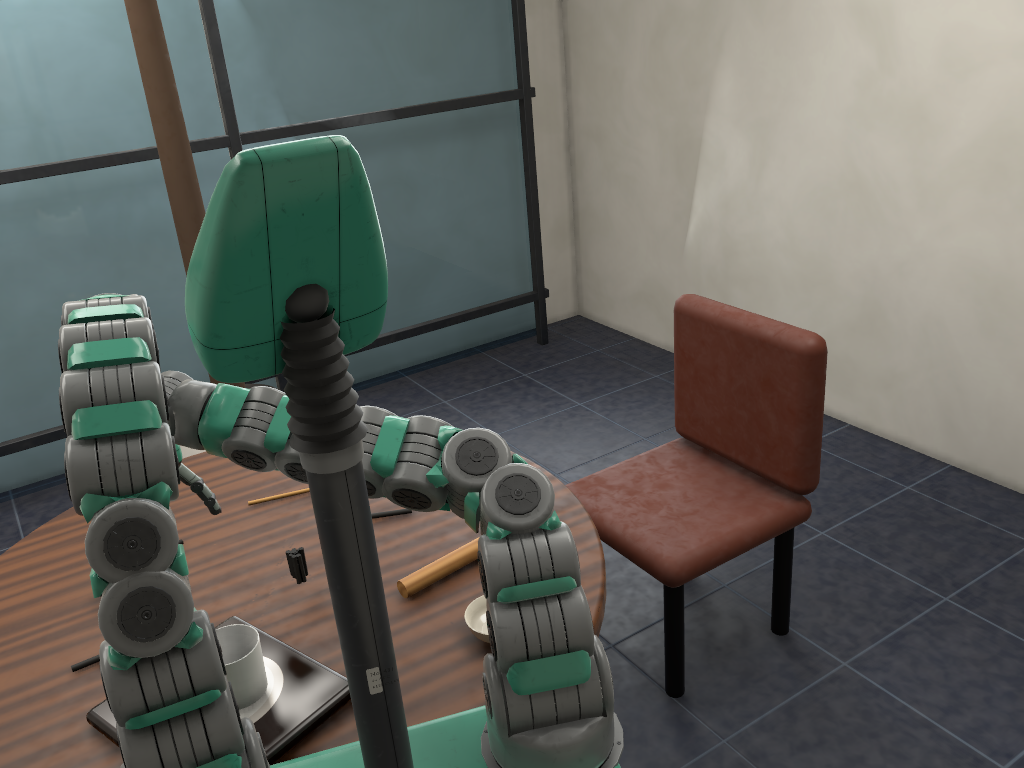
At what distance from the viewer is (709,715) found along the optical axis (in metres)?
2.346

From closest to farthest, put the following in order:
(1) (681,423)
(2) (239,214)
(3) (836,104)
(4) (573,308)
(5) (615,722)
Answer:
(2) (239,214)
(5) (615,722)
(1) (681,423)
(3) (836,104)
(4) (573,308)

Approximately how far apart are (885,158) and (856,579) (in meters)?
1.491

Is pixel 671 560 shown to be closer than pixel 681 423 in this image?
Yes

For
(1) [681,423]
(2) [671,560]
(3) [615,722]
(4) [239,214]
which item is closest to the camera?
(4) [239,214]

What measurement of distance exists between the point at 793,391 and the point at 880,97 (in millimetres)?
1467

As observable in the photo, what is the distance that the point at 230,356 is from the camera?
2.529 ft

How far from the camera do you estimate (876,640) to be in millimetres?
2549

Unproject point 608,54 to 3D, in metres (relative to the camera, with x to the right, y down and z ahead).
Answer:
(0.458, -1.564, 4.324)

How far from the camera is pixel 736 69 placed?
3691 millimetres

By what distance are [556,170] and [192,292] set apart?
421.1cm

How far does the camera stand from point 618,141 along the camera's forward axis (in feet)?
14.581

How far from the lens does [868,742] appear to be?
222.4 centimetres

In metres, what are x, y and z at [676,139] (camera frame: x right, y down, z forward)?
(0.740, -1.100, 4.099)

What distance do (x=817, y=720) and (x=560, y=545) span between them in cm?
152.0

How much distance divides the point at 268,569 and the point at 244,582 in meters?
0.055

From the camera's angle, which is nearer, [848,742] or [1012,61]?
[848,742]

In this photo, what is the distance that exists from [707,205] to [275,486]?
8.501 feet

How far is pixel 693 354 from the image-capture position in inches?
101.76

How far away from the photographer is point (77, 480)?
0.944m

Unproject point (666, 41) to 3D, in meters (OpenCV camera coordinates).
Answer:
(0.675, -1.496, 3.978)

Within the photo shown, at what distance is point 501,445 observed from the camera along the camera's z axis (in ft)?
3.910

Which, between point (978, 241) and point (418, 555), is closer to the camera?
point (418, 555)
